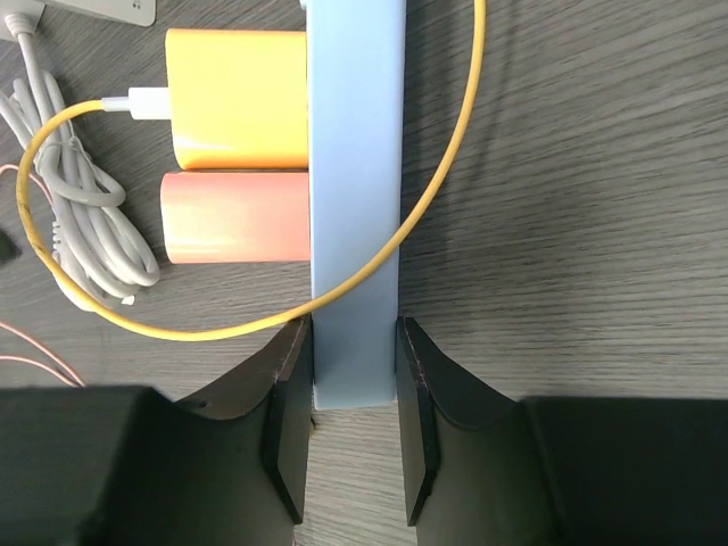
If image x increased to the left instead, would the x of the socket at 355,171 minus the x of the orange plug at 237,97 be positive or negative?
Negative.
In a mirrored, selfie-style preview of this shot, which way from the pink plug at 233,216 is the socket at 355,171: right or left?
Left.
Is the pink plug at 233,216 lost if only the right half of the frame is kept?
Yes.
